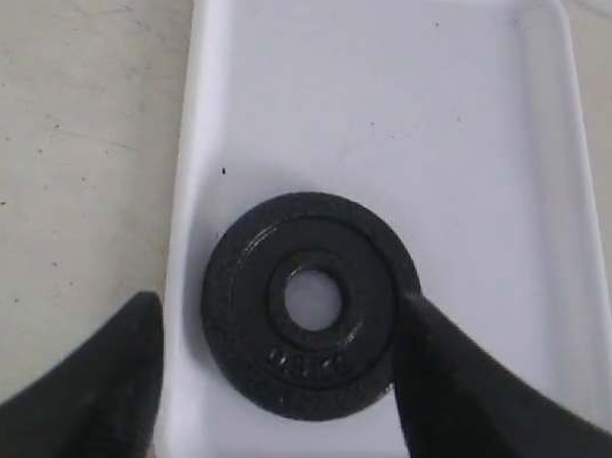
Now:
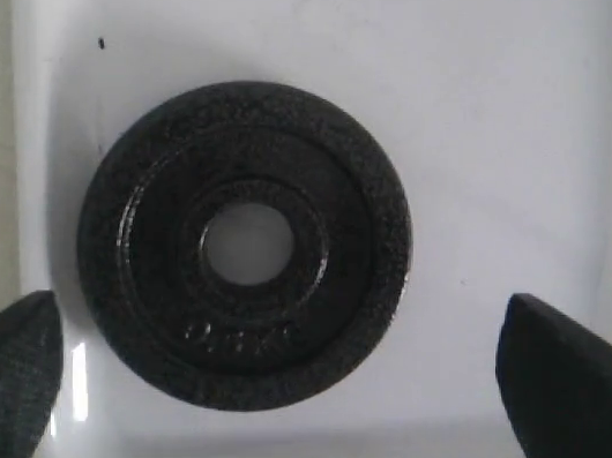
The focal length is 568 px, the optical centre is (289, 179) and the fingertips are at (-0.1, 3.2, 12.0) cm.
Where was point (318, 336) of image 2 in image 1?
[361, 365]
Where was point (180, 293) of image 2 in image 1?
[267, 326]
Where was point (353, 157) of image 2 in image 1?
[381, 239]
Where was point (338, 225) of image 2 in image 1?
[372, 286]
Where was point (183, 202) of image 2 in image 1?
[272, 263]
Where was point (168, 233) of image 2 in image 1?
[262, 282]
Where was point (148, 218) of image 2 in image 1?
[248, 274]
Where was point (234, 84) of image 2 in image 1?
[307, 193]
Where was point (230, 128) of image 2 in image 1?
[304, 217]
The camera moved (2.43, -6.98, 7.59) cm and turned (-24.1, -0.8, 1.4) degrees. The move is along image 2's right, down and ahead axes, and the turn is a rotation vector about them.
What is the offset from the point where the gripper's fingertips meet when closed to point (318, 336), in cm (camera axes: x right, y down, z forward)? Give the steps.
Same point in image 1: (361, 365)
Lens distortion: small
With the camera's turn undone = (361, 365) rotated by (24.1, 0.8, -1.4) degrees = (367, 118)
Disparity in y = 118 - 336 = -218 px
Pixels from centre = 118 - 179 = -61 px
Depth = (focal length × move down - pixels from centre × move ahead) / disparity = (568 × (-6.98) - (-61) × 7.59) / (-218) = (-3964.64 - (-462.99)) / (-218) = -3501.65 / (-218) = 16.1 cm
Right of the camera = (x - centre x) × depth / focal length = (318 - 289) × 16.1 / 568 = 0.8 cm
Down from the camera = (y - centre y) × depth / focal length = (336 - 179) × 16.1 / 568 = 4.5 cm
Offset = (right, down, depth) - fingertips = (0.8, 4.5, 16.1) - (-0.1, 3.2, 12.0) = (0.9, 1.3, 4.1) cm
Between the fingers? no
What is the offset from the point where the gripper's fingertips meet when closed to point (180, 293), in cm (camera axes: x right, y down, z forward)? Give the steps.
Same point in image 1: (267, 326)
Lens distortion: small
With the camera's turn undone = (267, 326) rotated by (24.1, 0.8, -1.4) degrees = (276, 83)
Disparity in y = 83 - 293 = -210 px
Pixels from centre = 83 - 179 = -96 px
Depth = (focal length × move down - pixels from centre × move ahead) / disparity = (568 × (-6.98) - (-96) × 7.59) / (-210) = (-3964.64 - (-728.64)) / (-210) = -3236 / (-210) = 15.4 cm
Right of the camera = (x - centre x) × depth / focal length = (180 - 289) × 15.4 / 568 = -3.0 cm
Down from the camera = (y - centre y) × depth / focal length = (293 - 179) × 15.4 / 568 = 3.1 cm
Offset = (right, down, depth) - fingertips = (-3.0, 3.1, 15.4) - (-0.1, 3.2, 12.0) = (-2.9, -0.1, 3.4) cm
Between the fingers? no
